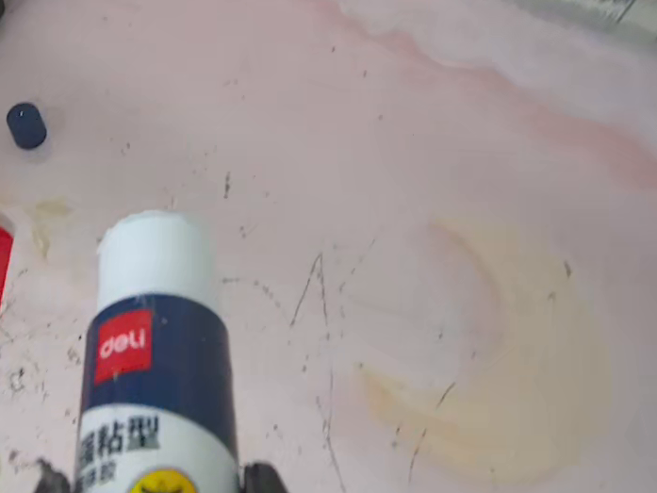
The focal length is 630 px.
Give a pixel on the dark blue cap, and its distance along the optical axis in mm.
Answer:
[24,127], 417 mm

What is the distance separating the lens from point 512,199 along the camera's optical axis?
485 millimetres

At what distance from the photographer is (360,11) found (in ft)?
1.738

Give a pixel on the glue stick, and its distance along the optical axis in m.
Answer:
[158, 376], 0.095 m

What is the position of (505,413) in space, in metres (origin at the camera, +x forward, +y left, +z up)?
(0.430, -0.094, -0.086)

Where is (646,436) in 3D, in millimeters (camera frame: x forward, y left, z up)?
(440, -167, -94)

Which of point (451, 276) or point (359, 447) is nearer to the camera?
point (359, 447)

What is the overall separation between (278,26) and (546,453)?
0.325 meters

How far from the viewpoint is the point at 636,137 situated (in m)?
0.520

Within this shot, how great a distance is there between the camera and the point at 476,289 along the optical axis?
17.95 inches

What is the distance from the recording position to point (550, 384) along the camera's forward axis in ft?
1.447

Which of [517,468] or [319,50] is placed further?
[319,50]

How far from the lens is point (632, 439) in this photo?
438 millimetres

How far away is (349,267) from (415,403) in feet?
0.278

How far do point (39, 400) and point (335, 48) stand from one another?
12.98 inches

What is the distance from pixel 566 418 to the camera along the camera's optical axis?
43.6 cm

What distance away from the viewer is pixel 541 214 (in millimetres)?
484

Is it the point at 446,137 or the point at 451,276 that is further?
the point at 446,137
